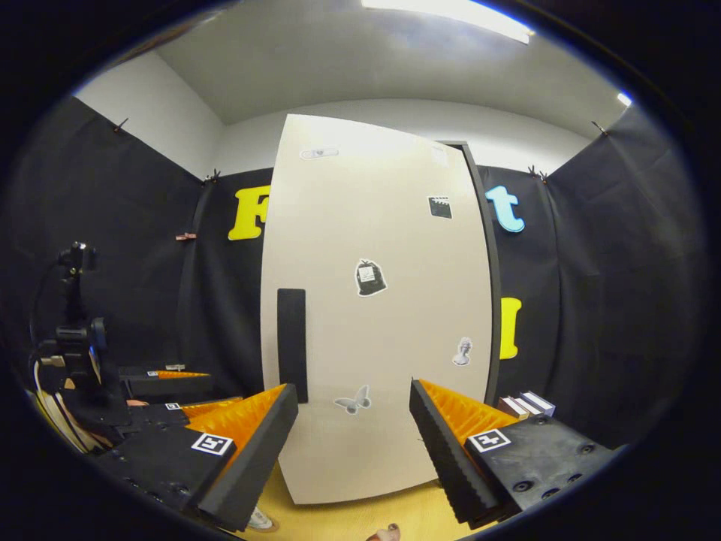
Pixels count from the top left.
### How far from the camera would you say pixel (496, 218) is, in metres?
approx. 0.896 m

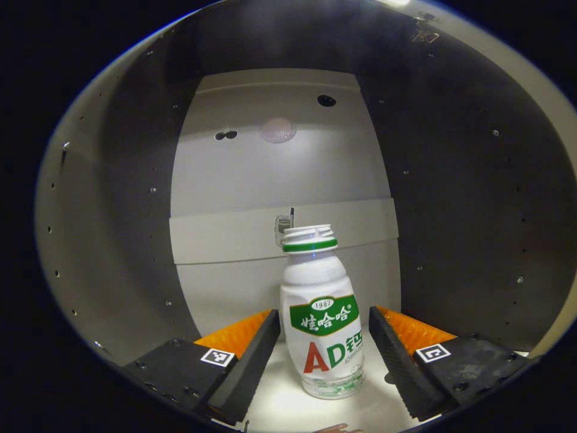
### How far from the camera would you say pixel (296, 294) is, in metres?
approx. 0.120 m

